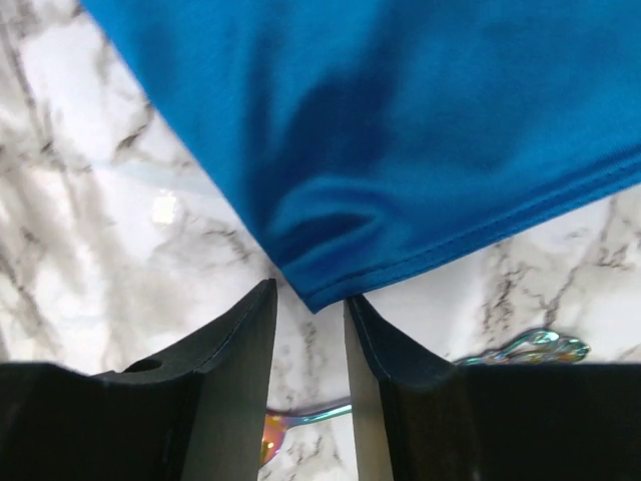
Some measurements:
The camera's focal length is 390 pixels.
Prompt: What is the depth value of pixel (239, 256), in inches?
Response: 5.9

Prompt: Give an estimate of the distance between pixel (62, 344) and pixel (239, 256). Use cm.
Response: 10.6

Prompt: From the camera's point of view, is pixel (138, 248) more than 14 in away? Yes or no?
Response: no

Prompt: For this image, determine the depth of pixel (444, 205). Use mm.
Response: 129

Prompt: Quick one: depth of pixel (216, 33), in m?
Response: 0.111

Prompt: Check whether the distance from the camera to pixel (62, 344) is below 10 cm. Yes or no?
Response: no

